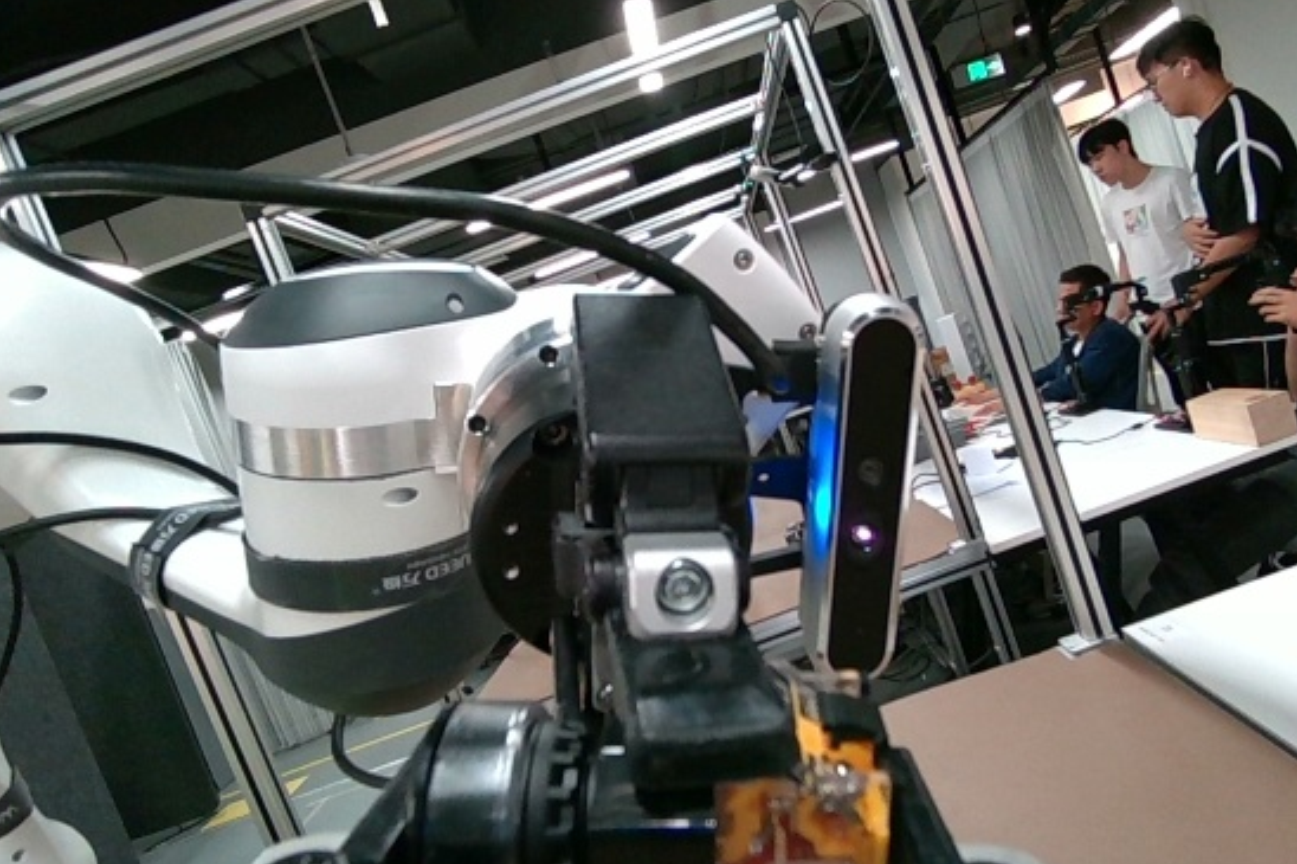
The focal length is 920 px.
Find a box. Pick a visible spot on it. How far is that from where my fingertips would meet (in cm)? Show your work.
Where the fingertips would meet: pixel (674, 784), depth ≈ 16.4 cm
Box: pixel (1253, 417), depth ≈ 197.2 cm
Ahead = object depth - fingertip depth = 197.2 - 16.4 = 180.8 cm
Right of the fingertips ≈ 113.4 cm
Down from the fingertips ≈ -13.2 cm
Total distance = sqrt(ahead^2 + right^2 + down^2) = sqrt(180.8^2 + 113.4^2 + (-13.2)^2) = 213.8 cm
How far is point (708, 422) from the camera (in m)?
0.147
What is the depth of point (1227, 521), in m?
2.234
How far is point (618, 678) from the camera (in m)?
0.134
